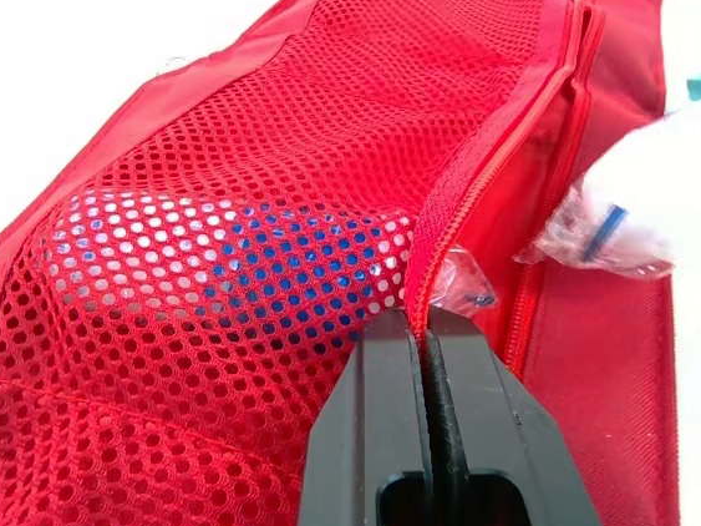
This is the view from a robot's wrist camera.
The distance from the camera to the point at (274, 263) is 106mm.
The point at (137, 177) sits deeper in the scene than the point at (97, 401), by 31mm.
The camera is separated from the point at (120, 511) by 81mm.
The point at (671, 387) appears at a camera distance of 111mm.
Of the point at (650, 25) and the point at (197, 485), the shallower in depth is the point at (197, 485).
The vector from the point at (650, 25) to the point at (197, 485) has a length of 219mm.
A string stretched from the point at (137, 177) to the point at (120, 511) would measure 79mm.
